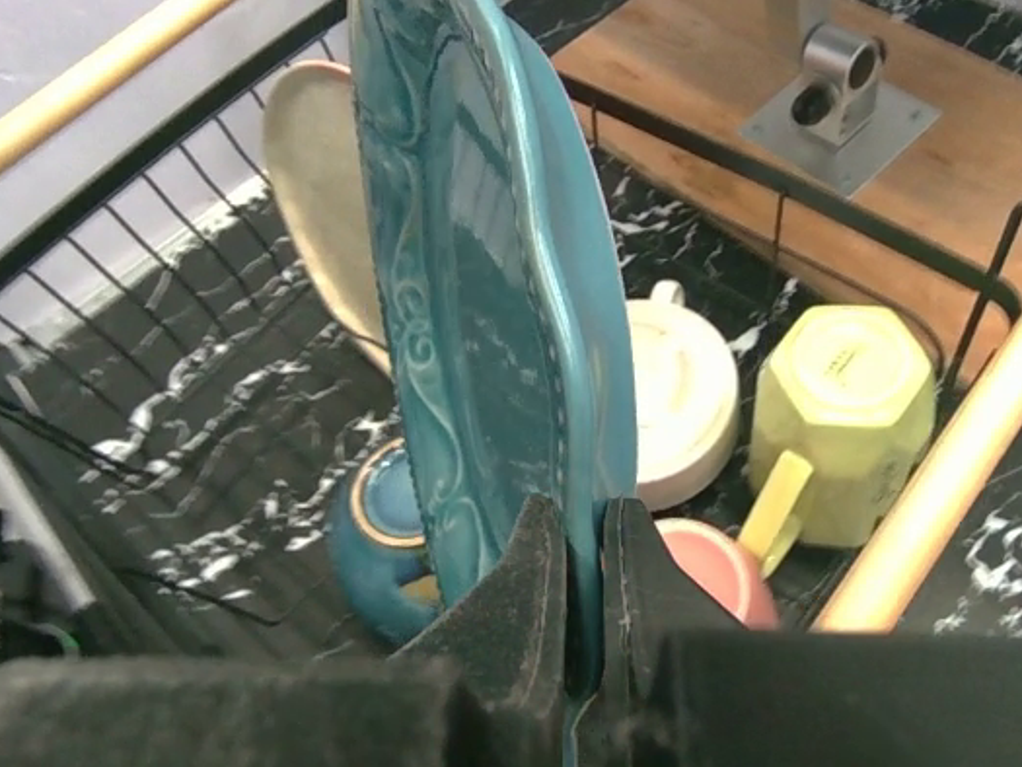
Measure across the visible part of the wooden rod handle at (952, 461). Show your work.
Actual span ≈ 1.8 cm
Edge pixels: (932, 448), (984, 482)
Span in the image = sqrt((984 - 932)^2 + (482 - 448)^2) = 62 px
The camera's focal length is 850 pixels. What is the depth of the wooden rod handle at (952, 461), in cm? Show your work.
Depth = focal length * actual span / span in the image = 850 * 1.8 / 62 = 24.7 cm
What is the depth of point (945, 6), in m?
0.638
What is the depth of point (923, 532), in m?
0.242
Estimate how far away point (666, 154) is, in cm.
59.2
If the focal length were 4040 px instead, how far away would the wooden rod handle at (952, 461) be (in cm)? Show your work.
Depth = focal length * actual span / span in the image = 4040 * 1.8 / 62 = 117.3 cm
